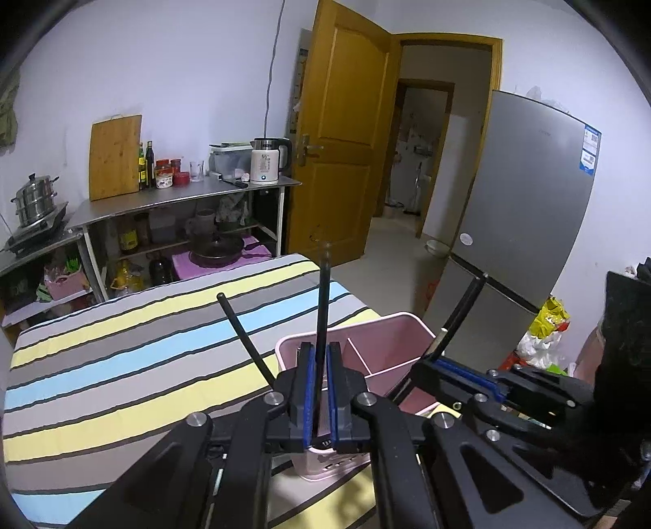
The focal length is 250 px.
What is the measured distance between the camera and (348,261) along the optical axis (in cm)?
209.6

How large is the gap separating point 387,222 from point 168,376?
325.0 centimetres

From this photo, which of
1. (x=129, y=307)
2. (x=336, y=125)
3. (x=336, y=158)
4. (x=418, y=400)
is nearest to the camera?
(x=418, y=400)

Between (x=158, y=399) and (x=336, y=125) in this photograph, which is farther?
(x=336, y=125)

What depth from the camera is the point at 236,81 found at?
1064 millimetres

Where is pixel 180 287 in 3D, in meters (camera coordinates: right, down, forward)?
(-0.285, 0.006, 0.447)

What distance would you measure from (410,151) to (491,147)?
2.991 meters

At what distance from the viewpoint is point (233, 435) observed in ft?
0.194

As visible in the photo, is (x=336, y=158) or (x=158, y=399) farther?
(x=336, y=158)

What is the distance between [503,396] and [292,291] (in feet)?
1.374

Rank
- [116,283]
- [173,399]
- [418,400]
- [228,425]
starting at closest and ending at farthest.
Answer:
[228,425] < [418,400] < [173,399] < [116,283]

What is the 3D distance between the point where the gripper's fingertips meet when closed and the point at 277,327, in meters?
0.282

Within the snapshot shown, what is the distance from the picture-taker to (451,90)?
1.855 metres

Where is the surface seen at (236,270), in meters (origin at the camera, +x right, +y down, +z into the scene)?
(-0.188, -0.030, 0.524)

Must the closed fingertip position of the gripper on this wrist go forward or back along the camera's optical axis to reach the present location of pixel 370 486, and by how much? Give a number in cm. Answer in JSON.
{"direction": "forward", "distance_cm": 7.4}

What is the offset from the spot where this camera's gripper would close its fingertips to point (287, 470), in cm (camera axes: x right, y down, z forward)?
(-3.8, 16.7, 8.4)

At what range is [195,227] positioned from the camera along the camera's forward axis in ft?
4.225

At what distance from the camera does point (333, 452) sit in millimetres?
151

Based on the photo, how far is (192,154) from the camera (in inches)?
45.95

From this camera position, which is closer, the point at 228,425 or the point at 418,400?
the point at 228,425

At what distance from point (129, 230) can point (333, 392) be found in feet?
4.724

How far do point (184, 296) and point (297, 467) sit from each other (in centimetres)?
36.2

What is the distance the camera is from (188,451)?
1.94 inches

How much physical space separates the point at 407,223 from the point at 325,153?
90.40 inches

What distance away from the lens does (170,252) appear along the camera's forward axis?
1262 mm

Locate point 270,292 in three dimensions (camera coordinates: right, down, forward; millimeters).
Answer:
(-99, 16, 475)

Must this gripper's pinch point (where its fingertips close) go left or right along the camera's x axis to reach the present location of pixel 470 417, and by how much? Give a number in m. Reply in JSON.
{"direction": "right", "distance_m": 0.071}
